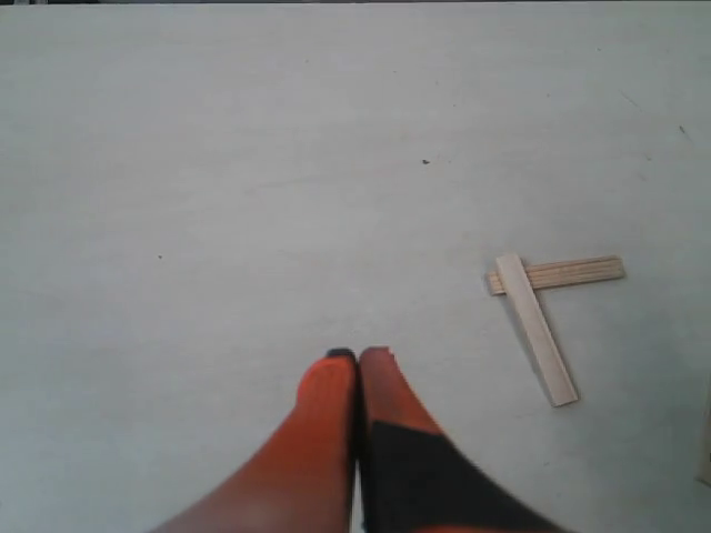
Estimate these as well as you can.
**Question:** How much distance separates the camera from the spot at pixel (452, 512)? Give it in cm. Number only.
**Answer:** 6.3

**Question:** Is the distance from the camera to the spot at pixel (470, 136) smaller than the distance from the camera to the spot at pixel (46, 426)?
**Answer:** No.

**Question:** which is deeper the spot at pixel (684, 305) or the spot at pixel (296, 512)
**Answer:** spot at pixel (684, 305)

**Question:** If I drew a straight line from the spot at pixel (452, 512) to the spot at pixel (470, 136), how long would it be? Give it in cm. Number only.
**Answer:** 44.9

